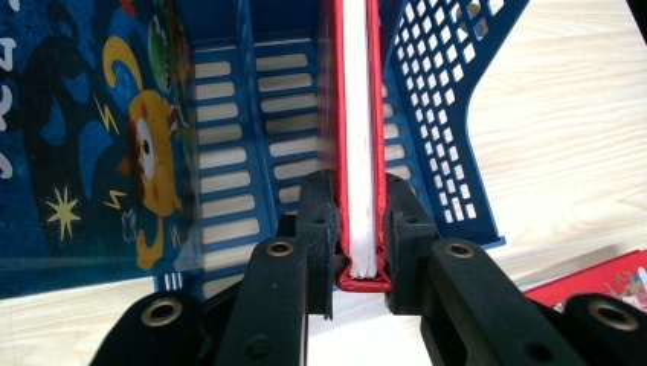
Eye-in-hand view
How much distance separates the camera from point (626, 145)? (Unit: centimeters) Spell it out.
forty-one centimetres
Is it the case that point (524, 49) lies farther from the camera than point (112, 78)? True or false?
true
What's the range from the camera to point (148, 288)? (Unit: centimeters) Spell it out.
twenty-nine centimetres
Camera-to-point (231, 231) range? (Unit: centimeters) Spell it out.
thirty-one centimetres
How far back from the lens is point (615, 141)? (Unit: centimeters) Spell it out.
forty-one centimetres
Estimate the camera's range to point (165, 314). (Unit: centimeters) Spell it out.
six centimetres
